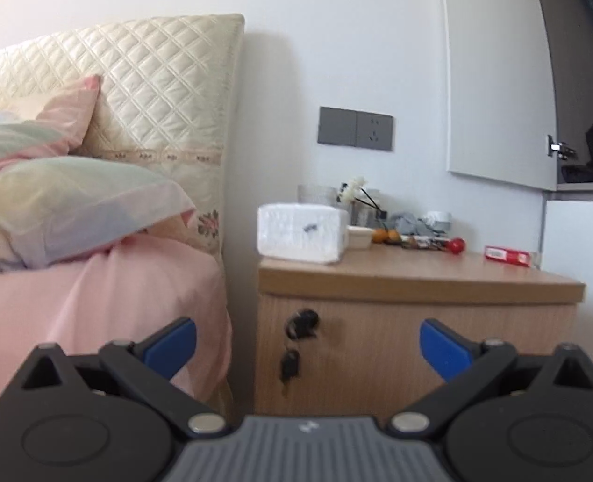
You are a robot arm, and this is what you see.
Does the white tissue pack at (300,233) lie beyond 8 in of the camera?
Yep
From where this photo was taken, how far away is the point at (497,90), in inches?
28 in
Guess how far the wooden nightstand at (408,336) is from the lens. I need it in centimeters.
32 cm
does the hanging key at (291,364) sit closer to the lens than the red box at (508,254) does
Yep
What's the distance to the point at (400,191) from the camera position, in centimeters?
75 cm
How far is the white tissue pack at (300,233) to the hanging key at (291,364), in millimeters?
131 mm
